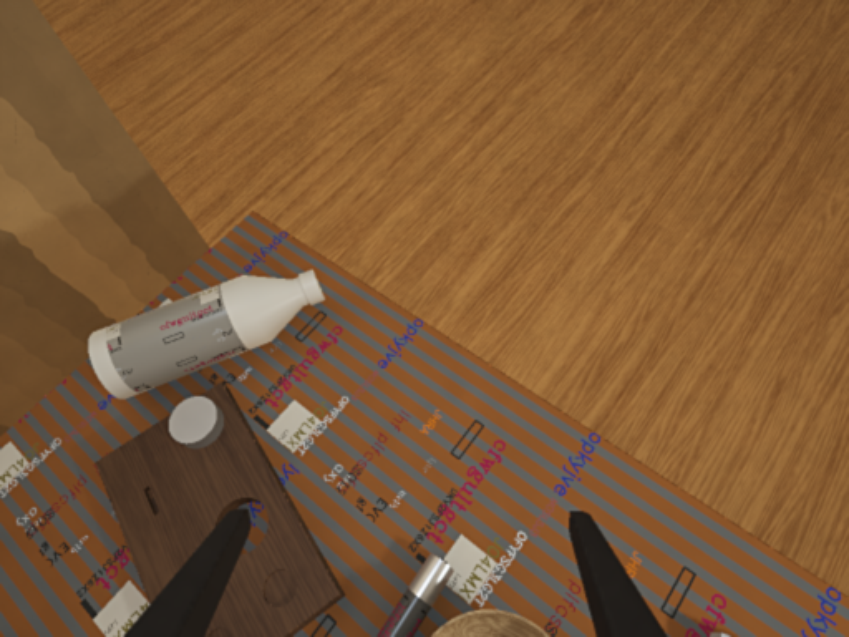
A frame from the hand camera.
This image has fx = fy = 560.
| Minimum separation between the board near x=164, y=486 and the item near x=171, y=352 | 2 cm |
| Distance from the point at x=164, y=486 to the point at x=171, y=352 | 11 cm |
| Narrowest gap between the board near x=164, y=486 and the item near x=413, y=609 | 4 cm |
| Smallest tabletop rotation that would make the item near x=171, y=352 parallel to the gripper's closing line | 23° |
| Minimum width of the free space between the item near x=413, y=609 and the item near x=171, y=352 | 23 cm |
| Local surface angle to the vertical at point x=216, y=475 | 90° |
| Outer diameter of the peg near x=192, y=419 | 4 cm |
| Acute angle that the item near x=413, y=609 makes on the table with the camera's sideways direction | 54° |
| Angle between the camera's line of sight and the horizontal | 60° |
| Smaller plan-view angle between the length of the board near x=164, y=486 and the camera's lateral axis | 55° |
